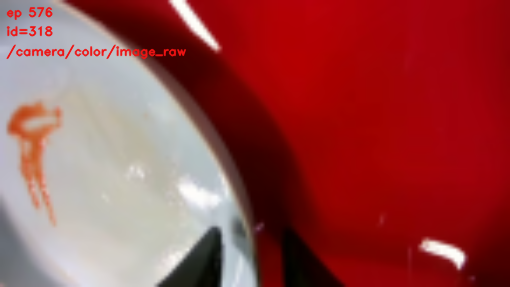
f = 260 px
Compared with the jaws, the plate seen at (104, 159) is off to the left.
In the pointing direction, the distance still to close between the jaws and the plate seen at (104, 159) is 0.03 m.
